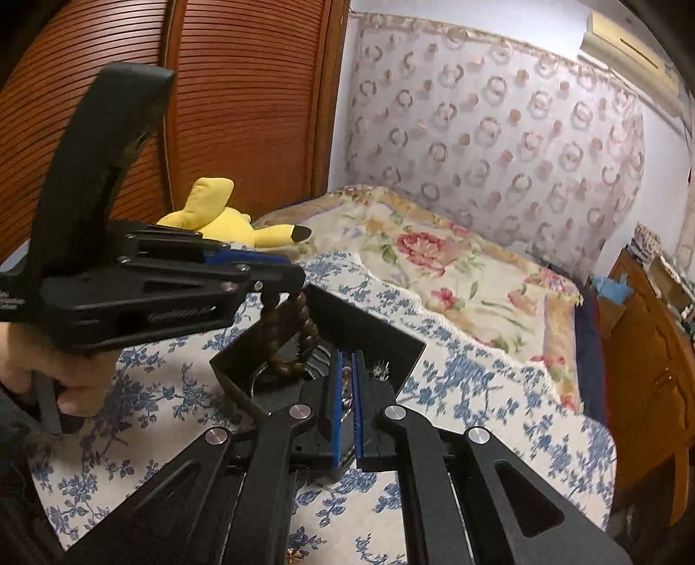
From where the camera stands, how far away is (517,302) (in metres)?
0.842

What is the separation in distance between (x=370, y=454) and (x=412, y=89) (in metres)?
2.137

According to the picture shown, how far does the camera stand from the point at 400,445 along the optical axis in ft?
0.225

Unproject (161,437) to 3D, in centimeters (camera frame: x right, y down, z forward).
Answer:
(-16.6, 13.0, 17.3)

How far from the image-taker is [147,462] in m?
0.149

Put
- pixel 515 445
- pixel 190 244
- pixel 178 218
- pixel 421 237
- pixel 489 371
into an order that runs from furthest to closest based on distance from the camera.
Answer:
pixel 421 237 > pixel 178 218 > pixel 489 371 > pixel 515 445 > pixel 190 244

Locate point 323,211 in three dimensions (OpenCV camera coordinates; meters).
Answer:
(-0.093, -0.344, 1.091)

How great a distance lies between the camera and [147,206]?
25.64 inches

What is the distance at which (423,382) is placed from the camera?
254 millimetres

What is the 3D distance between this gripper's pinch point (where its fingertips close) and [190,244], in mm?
116

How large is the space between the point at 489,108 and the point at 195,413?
81.24 inches

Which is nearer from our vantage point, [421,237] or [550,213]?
[421,237]

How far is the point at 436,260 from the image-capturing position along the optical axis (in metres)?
0.980

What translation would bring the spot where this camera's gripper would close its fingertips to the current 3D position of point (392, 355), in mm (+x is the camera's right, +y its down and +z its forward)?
(42, 21, 112)

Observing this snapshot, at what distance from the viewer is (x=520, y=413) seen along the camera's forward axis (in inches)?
8.76

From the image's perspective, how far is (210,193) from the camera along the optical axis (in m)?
0.543

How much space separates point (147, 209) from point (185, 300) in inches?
33.77

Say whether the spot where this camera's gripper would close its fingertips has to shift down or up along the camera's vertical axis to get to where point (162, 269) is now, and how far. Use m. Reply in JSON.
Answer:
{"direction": "up", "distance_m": 0.046}

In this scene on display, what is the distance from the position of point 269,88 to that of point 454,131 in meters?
1.343

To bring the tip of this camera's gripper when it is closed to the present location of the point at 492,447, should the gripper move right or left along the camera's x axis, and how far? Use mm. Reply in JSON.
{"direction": "right", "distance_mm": 41}

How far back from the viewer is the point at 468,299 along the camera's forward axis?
2.718 ft

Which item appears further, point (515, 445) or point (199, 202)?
point (199, 202)

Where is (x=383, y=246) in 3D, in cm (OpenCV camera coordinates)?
(14.3, -17.6, 100.2)

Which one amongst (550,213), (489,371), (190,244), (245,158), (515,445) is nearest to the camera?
(190,244)

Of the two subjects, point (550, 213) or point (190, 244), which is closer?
point (190, 244)

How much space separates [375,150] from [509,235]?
123.4 cm

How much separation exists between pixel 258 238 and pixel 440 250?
72.2cm
